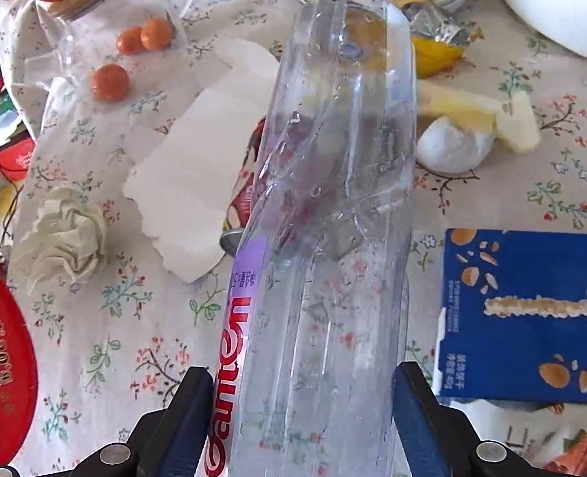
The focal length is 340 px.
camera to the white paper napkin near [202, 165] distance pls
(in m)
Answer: 0.306 metres
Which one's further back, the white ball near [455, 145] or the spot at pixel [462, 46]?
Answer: The spot at pixel [462, 46]
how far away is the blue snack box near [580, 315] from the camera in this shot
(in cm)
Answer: 16.0 centimetres
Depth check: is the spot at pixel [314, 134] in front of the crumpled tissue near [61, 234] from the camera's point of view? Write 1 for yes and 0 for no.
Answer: 1
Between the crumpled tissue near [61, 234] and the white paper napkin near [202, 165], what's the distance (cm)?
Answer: 12.8 centimetres
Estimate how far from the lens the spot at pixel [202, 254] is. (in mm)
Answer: 279 millimetres
